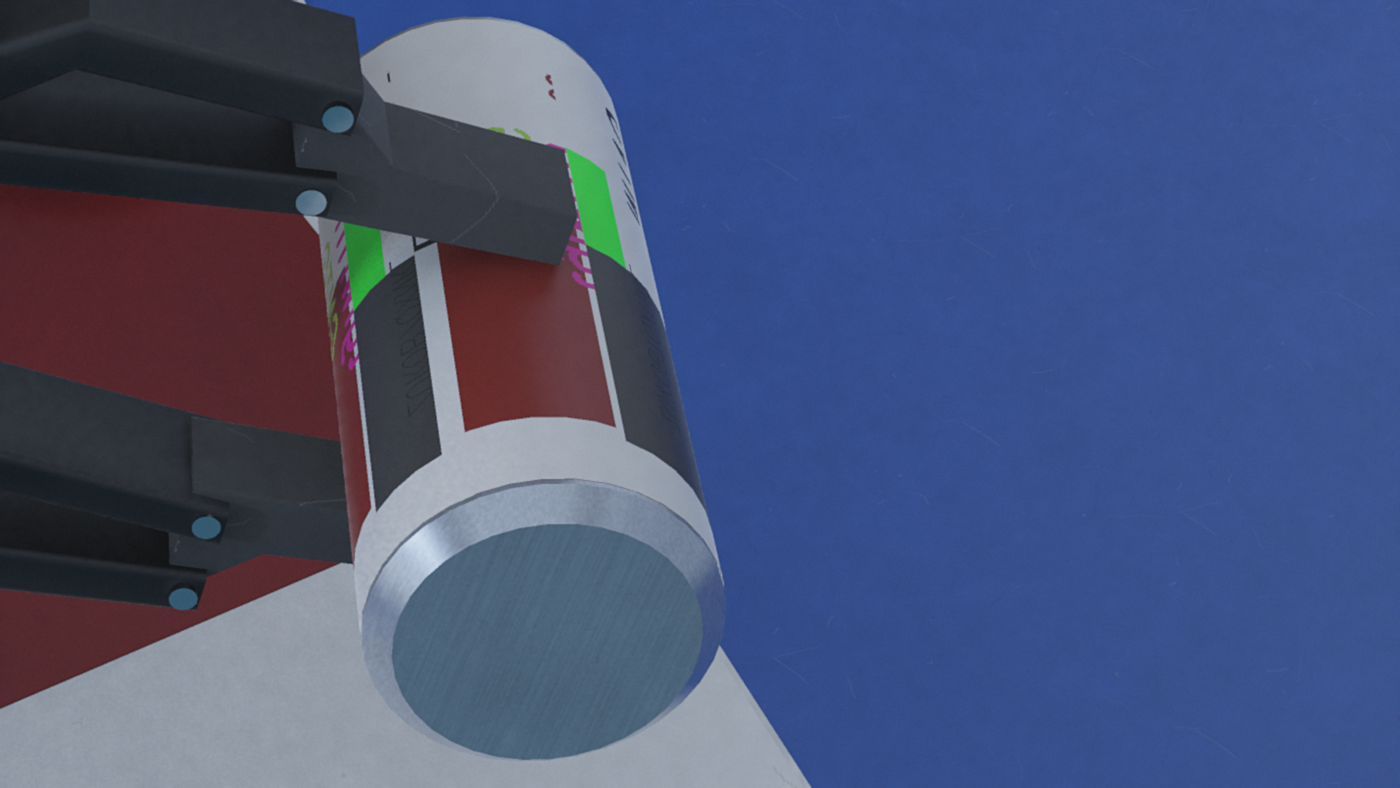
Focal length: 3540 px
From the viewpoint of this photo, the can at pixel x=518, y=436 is 50.4 cm away.
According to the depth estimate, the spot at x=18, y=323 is 71.2 cm from the camera.
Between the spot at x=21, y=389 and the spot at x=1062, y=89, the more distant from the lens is the spot at x=1062, y=89.
